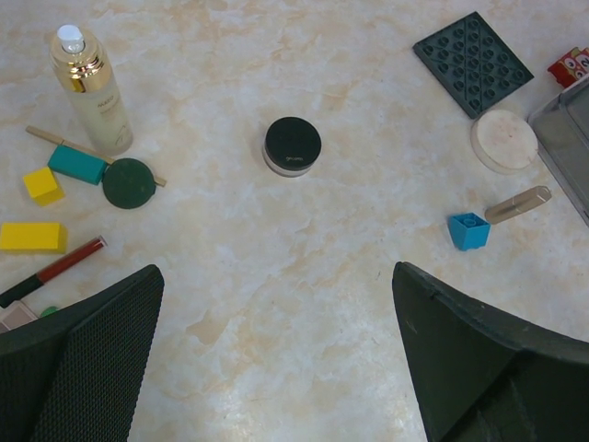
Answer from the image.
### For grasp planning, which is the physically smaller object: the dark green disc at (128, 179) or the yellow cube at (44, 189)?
The yellow cube.

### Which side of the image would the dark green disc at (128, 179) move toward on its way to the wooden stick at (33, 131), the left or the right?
Left.

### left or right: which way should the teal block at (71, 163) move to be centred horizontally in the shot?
Right.

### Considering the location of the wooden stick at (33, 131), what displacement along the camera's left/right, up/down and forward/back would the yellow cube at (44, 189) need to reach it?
Left 3.3 centimeters, up 6.3 centimeters, forward 3.6 centimeters.

